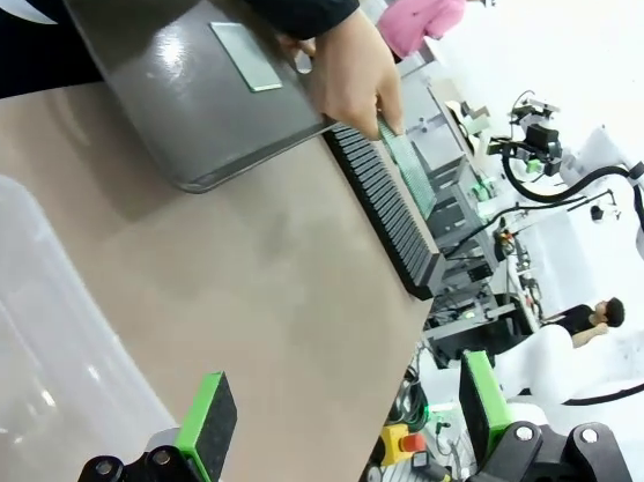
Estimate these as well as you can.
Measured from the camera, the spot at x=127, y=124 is 16.6 inches away.
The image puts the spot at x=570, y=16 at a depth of 121.5 inches.
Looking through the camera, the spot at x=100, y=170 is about 14.7 inches away.
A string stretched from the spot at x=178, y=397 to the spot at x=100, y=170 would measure 9.2 inches.
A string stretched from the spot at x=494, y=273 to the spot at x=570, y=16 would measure 104.9 inches.
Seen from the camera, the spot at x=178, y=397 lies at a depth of 13.9 inches.
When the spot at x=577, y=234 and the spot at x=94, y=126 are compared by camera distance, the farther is the spot at x=577, y=234.
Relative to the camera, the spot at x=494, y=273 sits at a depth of 106.8 inches.
